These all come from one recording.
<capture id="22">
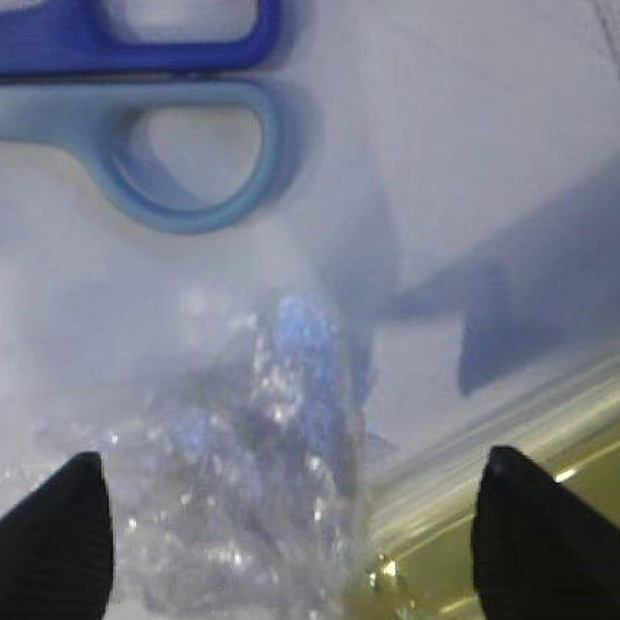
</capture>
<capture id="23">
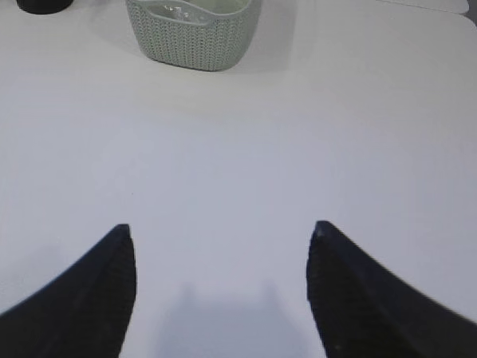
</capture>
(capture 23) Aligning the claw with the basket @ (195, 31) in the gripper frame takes 2.2 centimeters to the left and 1.2 centimeters up.
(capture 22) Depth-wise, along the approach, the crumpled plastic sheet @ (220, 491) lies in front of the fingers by 2.9 centimeters.
